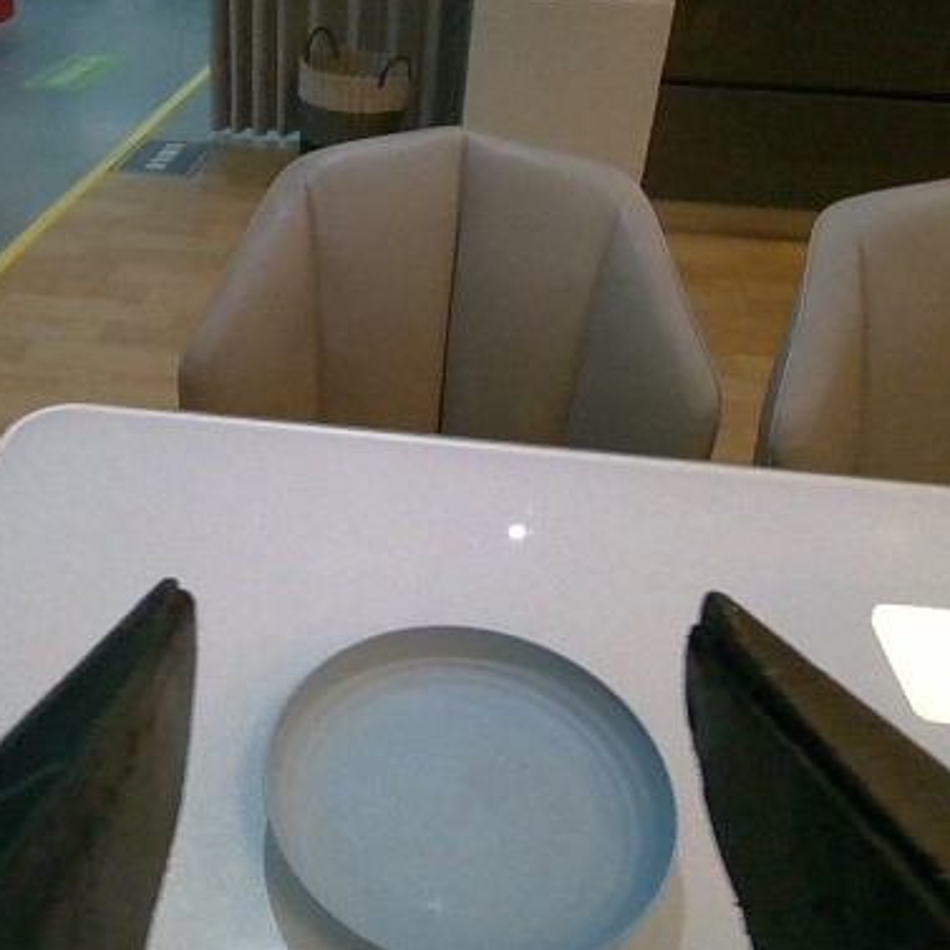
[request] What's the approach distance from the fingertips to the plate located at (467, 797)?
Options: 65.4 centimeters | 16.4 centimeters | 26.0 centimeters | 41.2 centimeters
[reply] 26.0 centimeters
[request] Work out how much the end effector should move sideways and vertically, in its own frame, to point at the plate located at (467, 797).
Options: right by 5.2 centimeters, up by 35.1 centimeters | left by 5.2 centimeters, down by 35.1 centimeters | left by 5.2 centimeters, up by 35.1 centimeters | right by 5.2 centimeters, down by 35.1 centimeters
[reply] right by 5.2 centimeters, down by 35.1 centimeters
